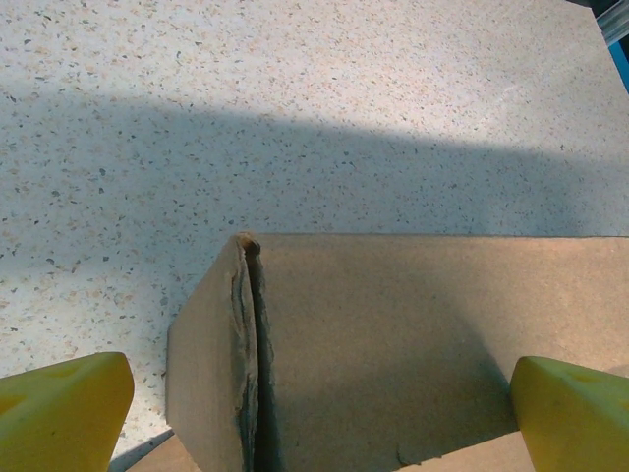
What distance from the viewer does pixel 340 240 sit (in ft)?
0.30

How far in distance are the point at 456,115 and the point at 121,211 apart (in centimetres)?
30.9

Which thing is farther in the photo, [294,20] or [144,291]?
[294,20]

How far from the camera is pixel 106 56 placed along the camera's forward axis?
0.797 feet

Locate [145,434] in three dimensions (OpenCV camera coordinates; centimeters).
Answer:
(-8.6, 10.1, 19.3)

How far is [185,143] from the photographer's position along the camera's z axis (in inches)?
9.75

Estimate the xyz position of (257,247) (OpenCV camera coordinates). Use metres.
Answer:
(-0.012, 0.003, 0.082)

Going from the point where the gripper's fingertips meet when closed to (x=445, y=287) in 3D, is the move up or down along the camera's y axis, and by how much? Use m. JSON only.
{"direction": "up", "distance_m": 0.021}

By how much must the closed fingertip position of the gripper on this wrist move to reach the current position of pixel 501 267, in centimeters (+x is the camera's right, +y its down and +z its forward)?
(5.3, -2.5, 1.8)

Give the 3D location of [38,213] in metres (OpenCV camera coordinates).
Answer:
(-0.147, -0.012, 0.202)

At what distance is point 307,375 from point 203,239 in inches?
6.84

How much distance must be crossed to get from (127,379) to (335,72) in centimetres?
29.3

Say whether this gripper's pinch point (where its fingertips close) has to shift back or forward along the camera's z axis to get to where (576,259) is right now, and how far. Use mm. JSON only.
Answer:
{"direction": "forward", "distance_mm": 36}

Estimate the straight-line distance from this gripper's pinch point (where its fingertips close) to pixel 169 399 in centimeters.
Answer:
12.9

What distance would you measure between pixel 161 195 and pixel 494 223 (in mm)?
282

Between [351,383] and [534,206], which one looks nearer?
[351,383]

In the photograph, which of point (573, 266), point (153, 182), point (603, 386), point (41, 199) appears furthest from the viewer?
point (153, 182)

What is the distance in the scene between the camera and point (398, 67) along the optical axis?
1.166ft

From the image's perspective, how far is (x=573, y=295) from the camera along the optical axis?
121mm

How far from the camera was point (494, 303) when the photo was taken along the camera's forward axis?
104 millimetres

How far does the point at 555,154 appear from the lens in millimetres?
422

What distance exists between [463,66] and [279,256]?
1.312 feet

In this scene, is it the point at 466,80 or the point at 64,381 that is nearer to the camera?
the point at 64,381

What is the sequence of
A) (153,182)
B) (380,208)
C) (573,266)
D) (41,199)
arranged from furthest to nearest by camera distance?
1. (380,208)
2. (153,182)
3. (41,199)
4. (573,266)

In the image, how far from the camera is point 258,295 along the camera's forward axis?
0.259 feet

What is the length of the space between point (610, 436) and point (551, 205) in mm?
389

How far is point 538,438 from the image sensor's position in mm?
82
